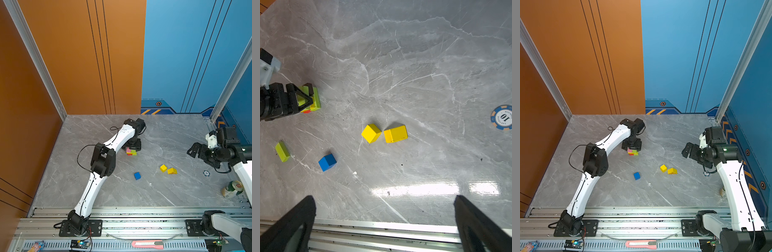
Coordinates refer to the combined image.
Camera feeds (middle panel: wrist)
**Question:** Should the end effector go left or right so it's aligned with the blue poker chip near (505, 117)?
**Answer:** Looks like right.

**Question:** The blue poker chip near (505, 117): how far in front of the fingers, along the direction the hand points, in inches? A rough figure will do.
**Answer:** Still 6 inches.

